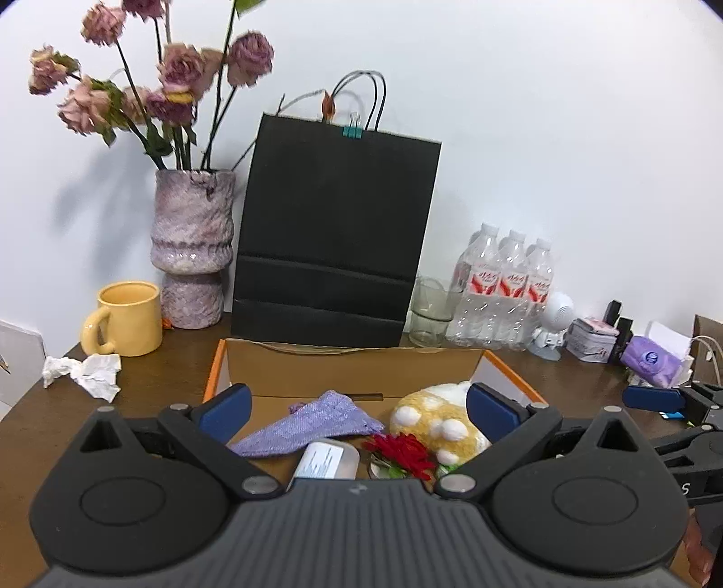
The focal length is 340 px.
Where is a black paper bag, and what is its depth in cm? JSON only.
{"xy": [334, 235], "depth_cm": 45.1}
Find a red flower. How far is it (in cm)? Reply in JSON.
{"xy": [400, 455], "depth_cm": 25.9}
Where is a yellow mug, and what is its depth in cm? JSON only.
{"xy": [126, 319], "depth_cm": 35.2}
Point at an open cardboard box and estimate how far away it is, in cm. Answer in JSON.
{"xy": [353, 362], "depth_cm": 37.8}
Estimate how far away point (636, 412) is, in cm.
43.6
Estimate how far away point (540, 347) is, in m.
0.626
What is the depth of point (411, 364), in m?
0.399
